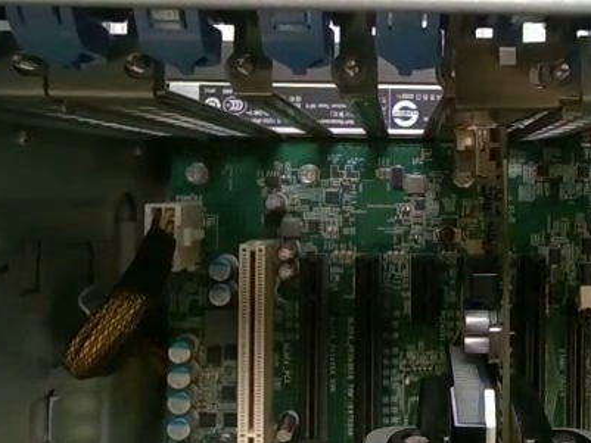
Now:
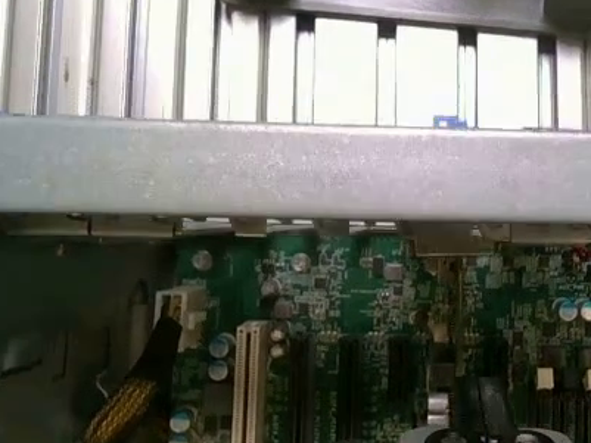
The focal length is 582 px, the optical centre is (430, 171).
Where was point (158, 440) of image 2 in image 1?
[155, 371]
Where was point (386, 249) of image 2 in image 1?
[406, 159]
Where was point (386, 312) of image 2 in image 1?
[408, 229]
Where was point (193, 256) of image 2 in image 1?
[187, 169]
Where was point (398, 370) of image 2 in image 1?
[422, 292]
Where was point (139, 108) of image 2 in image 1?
hidden
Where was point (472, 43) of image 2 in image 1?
out of view
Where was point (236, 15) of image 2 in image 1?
out of view
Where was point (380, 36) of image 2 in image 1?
out of view
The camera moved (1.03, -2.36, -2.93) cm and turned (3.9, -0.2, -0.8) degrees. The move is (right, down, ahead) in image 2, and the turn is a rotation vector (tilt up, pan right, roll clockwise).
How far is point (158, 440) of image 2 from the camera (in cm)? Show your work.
In image 1: (155, 371)
Lens distortion: small
Without the rotation = (155, 371) rotated by (-3.9, 0.2, 0.8) degrees = (147, 412)
Parallax in y = 412 - 440 = -28 px
Pixels from centre = 412 - 171 = 241 px
Depth = (focal length · move down - pixels from centre · move ahead) / parallax = (582 · (-2.36) - 241 · (-2.93)) / (-28) = (-1373.52 - (-706.13)) / (-28) = -667.39 / (-28) = 23.8 cm
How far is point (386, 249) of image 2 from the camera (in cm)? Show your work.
In image 1: (406, 159)
Lens distortion: small
Without the rotation = (406, 159) rotated by (-3.9, 0.2, 0.8) degrees = (408, 198)
Parallax in y = 198 - 249 = -51 px
Pixels from centre = 198 - 171 = 27 px
Depth = (focal length · move down - pixels from centre · move ahead) / parallax = (582 · (-2.36) - 27 · (-2.93)) / (-51) = (-1373.52 - (-79.11)) / (-51) = -1294.41 / (-51) = 25.4 cm
